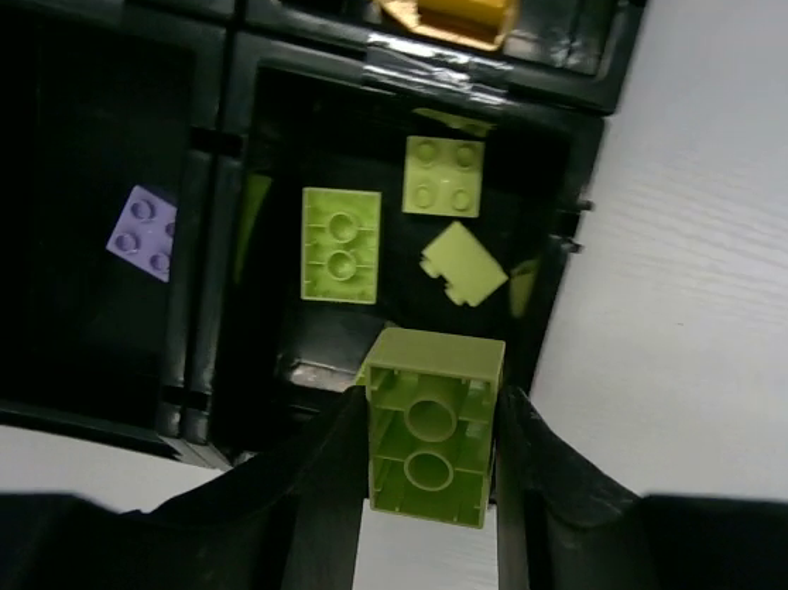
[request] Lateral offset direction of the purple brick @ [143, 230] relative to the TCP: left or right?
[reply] Pretty sure it's left.
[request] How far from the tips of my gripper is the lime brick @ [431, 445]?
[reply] Around 0.6 inches, I'd say.
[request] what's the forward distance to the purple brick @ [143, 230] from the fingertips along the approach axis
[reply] Around 3.9 inches to go.
